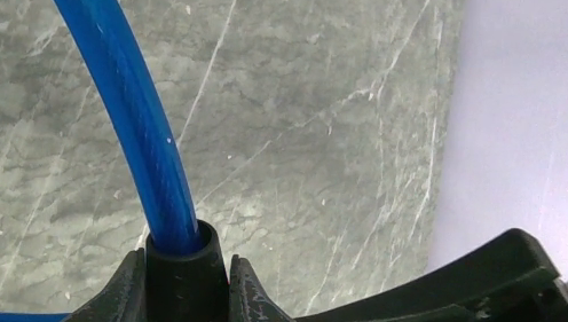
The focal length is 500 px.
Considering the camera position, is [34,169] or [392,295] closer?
[392,295]

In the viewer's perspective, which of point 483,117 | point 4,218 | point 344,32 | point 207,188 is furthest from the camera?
point 483,117

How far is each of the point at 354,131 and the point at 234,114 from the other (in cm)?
16.7

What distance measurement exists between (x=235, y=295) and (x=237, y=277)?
1.2cm

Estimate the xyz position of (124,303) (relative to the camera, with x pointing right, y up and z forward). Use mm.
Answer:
(-32, -29, 95)

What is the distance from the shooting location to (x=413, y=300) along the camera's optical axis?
18.0 cm

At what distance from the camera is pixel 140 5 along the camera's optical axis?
30.3 centimetres

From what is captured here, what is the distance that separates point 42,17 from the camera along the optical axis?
25.7 centimetres

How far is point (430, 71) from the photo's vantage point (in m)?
0.615

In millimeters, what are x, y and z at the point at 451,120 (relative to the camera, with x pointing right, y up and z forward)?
(220, 51, 702)

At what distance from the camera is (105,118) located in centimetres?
29.1

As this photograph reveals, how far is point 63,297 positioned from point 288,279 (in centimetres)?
21.8

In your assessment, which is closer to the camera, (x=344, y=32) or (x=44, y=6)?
(x=44, y=6)

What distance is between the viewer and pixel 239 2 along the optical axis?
1.207 ft

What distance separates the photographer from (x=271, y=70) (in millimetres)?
401

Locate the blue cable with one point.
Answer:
(121,79)

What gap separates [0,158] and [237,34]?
0.192 m

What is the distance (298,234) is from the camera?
451mm
